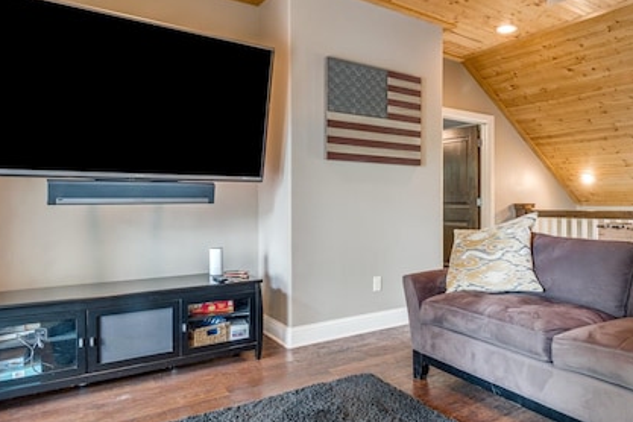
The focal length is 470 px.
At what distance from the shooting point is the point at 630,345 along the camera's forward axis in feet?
5.39

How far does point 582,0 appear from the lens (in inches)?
139

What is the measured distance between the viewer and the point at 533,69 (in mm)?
4751

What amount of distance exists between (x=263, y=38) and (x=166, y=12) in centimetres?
70

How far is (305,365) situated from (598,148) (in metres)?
4.42

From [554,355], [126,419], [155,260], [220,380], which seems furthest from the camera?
[155,260]

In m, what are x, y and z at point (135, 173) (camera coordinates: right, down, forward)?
(-1.06, -0.22, 3.03)

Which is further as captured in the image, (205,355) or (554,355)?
(205,355)

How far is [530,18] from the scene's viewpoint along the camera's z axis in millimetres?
3953

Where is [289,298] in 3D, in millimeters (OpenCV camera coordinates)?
(-182, 636, 3467)

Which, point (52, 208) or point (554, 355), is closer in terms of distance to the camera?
point (554, 355)

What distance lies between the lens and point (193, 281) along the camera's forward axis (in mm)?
3191

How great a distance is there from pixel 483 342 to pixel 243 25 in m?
3.05

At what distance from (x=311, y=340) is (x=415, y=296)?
1096 millimetres

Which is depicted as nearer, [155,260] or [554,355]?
[554,355]

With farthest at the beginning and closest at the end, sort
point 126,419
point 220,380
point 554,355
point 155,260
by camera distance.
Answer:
point 155,260 → point 220,380 → point 126,419 → point 554,355

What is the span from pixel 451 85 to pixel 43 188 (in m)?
3.96

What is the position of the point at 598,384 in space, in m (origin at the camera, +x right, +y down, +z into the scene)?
(1.12, 0.69, 1.71)

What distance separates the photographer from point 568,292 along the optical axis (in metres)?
2.39

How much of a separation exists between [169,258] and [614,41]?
420 cm

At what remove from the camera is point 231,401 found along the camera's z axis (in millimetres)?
2526

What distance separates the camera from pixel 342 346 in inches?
133

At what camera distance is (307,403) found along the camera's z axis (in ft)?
7.85
